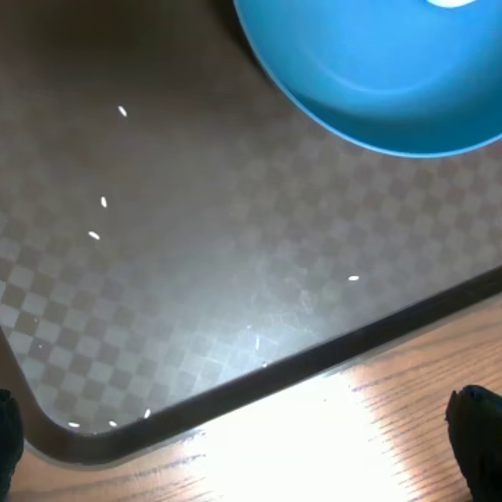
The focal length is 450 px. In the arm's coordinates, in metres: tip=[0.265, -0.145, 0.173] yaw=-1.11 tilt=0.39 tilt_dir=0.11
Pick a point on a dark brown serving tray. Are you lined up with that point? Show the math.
Dark brown serving tray: pixel (183, 251)
Where the gripper would land: (188, 281)
Gap right in the image ≈ -0.002 m
Gap up in the image ≈ 0.018 m
Image right, in the arm's axes = (cos(yaw), sin(yaw)) = (cos(-1.11), sin(-1.11)) = (0.445, -0.896)
Image up, in the arm's axes = (-sin(yaw), cos(yaw)) = (0.896, 0.445)
Move = gap right * image right + gap up * image up = -0.002 * (0.445, -0.896) + 0.018 * (0.896, 0.445) = (0.015, 0.010) m
New position = tip + move = (0.265, -0.145) + (0.015, 0.010) = (0.280, -0.135) m
Distance to move = sqrt(0.015^2 + 0.010^2) = 0.018 m
Lined up (within 0.02 m)? 0.018 < 0.02, so yes
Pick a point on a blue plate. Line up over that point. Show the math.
Blue plate: pixel (421, 77)
Where the gripper would land: (188, 281)
Gap right in the image ≈ 0.143 m
Gap up in the image ≈ 0.126 m
Image right, in the arm's axes = (cos(yaw), sin(yaw)) = (cos(-1.11), sin(-1.11)) = (0.445, -0.896)
Image up, in the arm's axes = (-sin(yaw), cos(yaw)) = (0.896, 0.445)
Move = gap right * image right + gap up * image up = 0.143 * (0.445, -0.896) + 0.126 * (0.896, 0.445) = (0.177, -0.072) m
New position = tip + move = (0.265, -0.145) + (0.177, -0.072) = (0.442, -0.217) m
Distance to move = sqrt(0.177^2 + (-0.072)^2) = 0.191 m
Lined up before moving (within 0.02 m)? 0.191 >= 0.02, so no
